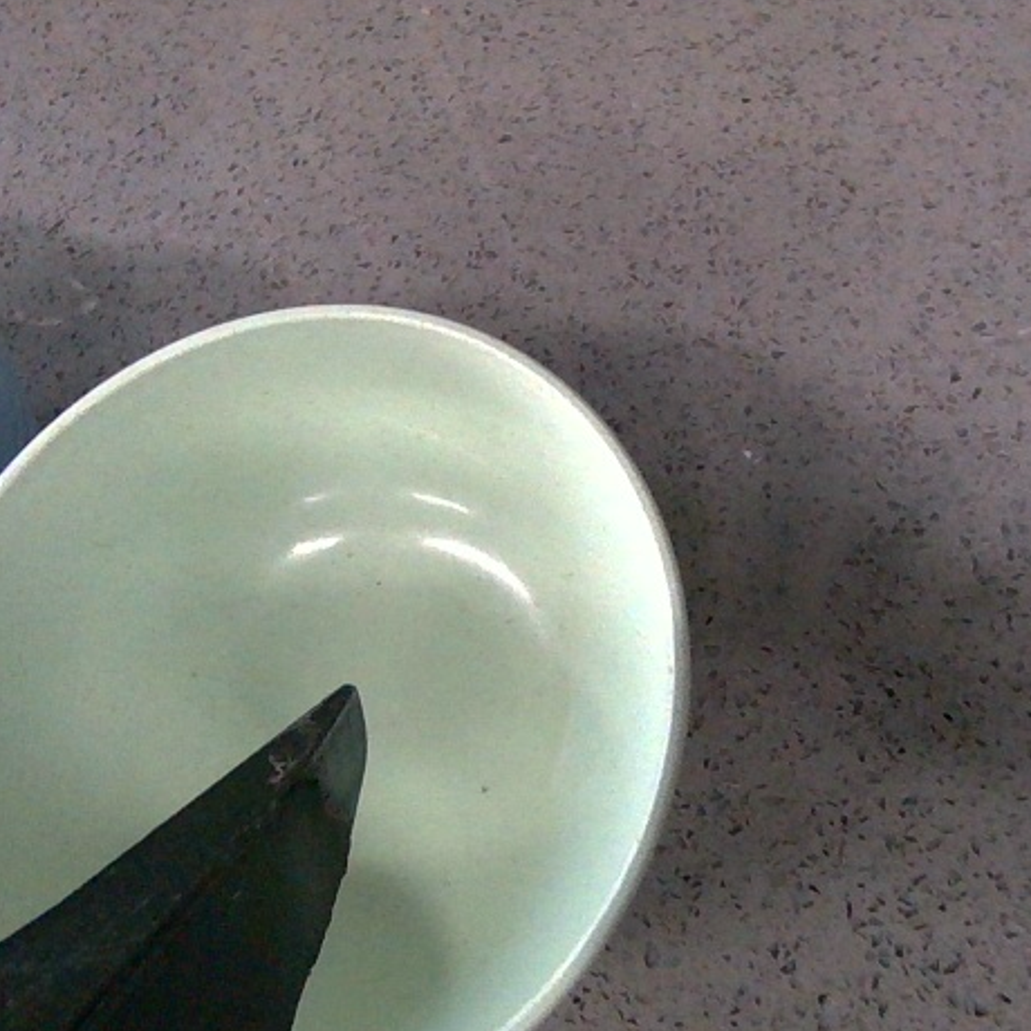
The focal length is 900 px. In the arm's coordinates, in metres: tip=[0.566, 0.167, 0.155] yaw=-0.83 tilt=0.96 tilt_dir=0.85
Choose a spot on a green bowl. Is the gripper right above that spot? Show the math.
Green bowl: at (310, 500)
Going straight down, the gripper lands at: (735, 808)
Offset right in the image ≈ -0.090 m
Offset up in the image ≈ 0.061 m
Image right, in the arm's axes = (cos(yaw), sin(yaw)) = (cos(-0.83), sin(-0.83)) = (0.675, -0.738)
Image up, in the arm's axes = (-sin(yaw), cos(yaw)) = (0.738, 0.675)
Move = offset right · image right + offset up · image up = -0.090 · (0.675, -0.738) + 0.061 · (0.738, 0.675) = (-0.016, 0.108) m
Goal = tip + move = (0.566, 0.167) + (-0.016, 0.108) = (0.550, 0.275) m
Distance to move = √((-0.016)² + 0.108²) = 0.109 m
Lined up (within 0.02 m)? 0.109 ≥ 0.02, so no
